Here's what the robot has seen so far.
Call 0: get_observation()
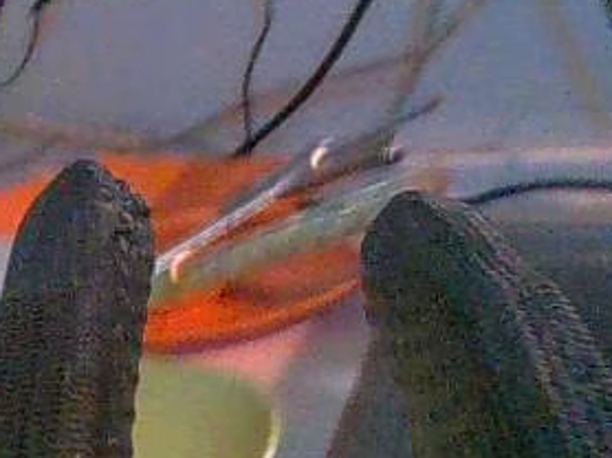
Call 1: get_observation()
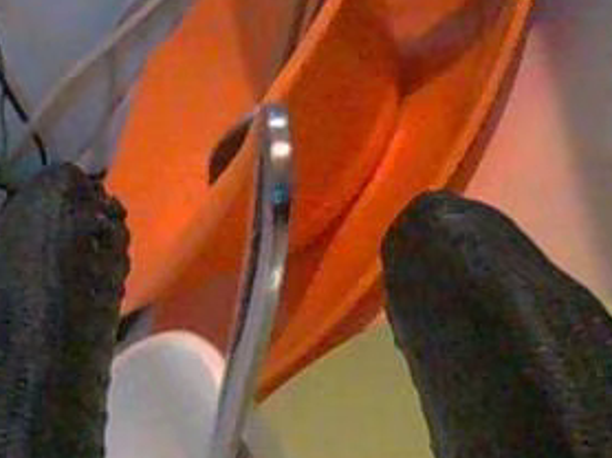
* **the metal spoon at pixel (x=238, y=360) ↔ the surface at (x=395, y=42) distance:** 193 millimetres.
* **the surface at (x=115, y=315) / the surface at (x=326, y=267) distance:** 190 millimetres.
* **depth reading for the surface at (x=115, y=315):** 87 millimetres.
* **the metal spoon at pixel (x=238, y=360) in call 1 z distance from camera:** 122 millimetres.
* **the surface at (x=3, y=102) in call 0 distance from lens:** 658 millimetres.
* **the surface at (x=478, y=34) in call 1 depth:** 267 millimetres.
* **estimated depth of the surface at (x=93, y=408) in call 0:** 66 millimetres.
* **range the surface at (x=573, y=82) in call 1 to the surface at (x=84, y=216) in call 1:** 171 millimetres.
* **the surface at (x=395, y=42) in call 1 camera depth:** 295 millimetres.
